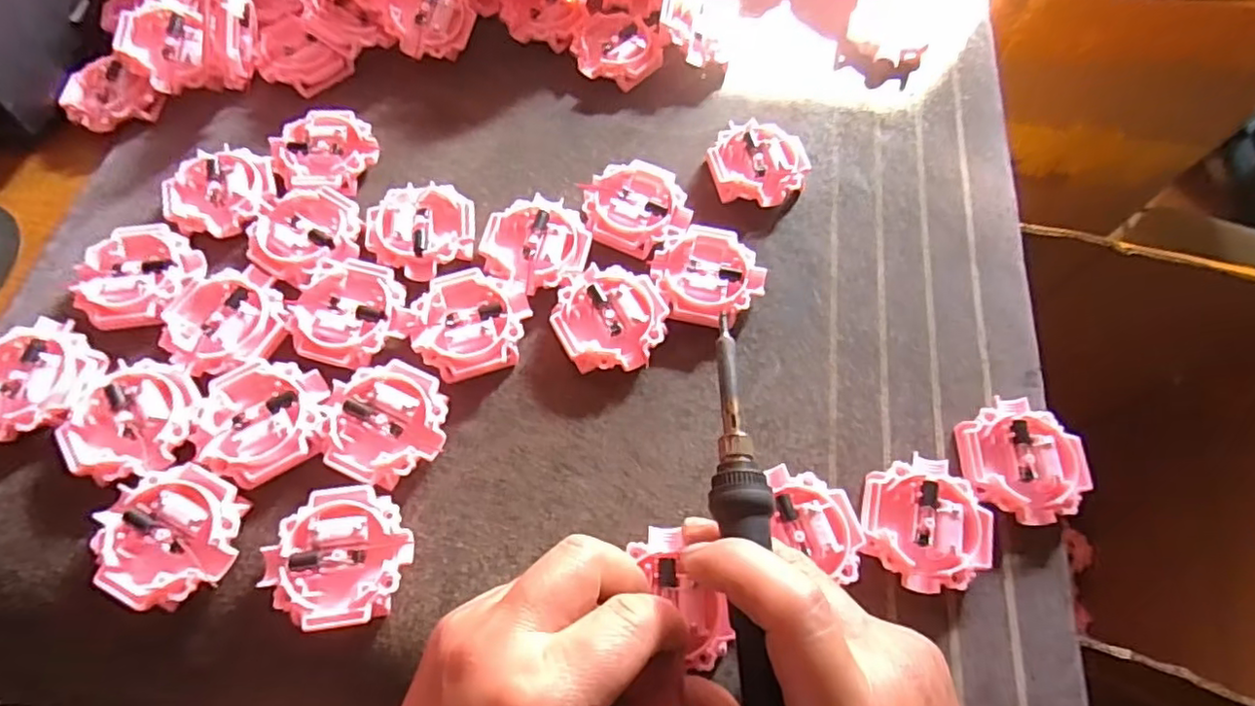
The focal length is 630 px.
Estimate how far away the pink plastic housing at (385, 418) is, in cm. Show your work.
Opposite edges: (389, 361), (389, 492)
Real size ≈ 5.8 cm
Size in pixels = 492 - 361 = 131 px
Distance from the camera = focal length × real size / size in pixels = 630 × 5.8 / 131 = 27.9 cm
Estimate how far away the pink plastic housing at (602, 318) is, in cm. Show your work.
Opposite edges: (548, 317), (667, 316)
Real size ≈ 5.7 cm
Size in pixels = √((667 - 548)² + (317 - 316)²) = 119 px
Distance from the camera = focal length × real size / size in pixels = 630 × 5.7 / 119 = 30.2 cm
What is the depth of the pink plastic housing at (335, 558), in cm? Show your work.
Opposite edges: (260, 551), (415, 551)
Real size ≈ 6.2 cm
Size in pixels = 415 - 260 = 155 px
Distance from the camera = focal length × real size / size in pixels = 630 × 6.2 / 155 = 25.2 cm
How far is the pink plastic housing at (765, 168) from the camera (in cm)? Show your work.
Opposite edges: (705, 162), (810, 162)
Real size ≈ 5.8 cm
Size in pixels = 810 - 705 = 105 px
Distance from the camera = focal length × real size / size in pixels = 630 × 5.8 / 105 = 34.8 cm
